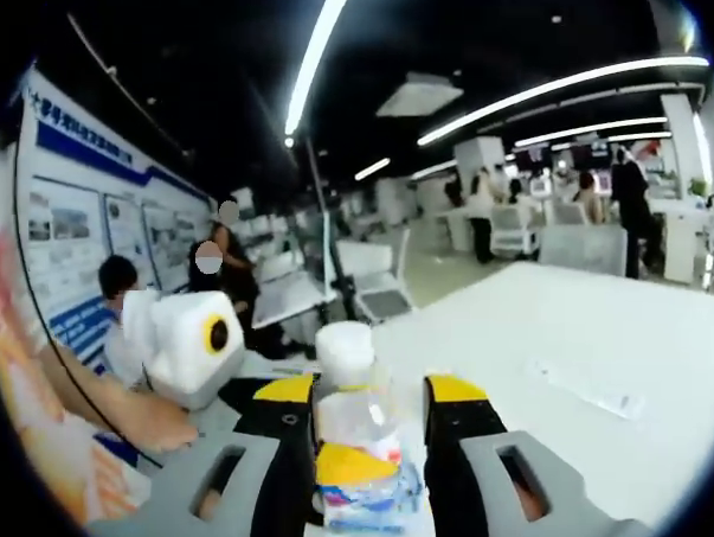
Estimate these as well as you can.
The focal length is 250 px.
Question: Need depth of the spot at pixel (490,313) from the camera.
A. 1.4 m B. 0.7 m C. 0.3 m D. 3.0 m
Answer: B.

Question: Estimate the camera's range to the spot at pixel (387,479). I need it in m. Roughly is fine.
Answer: 0.1 m

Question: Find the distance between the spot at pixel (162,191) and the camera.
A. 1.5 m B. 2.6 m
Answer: B.

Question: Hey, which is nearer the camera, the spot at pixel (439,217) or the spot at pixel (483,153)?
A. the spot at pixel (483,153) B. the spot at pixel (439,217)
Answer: A.

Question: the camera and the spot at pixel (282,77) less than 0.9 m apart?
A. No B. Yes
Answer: A.

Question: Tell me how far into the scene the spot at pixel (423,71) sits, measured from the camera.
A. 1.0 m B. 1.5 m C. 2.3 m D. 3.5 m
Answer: C.

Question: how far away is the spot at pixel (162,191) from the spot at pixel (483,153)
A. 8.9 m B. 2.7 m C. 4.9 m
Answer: C.

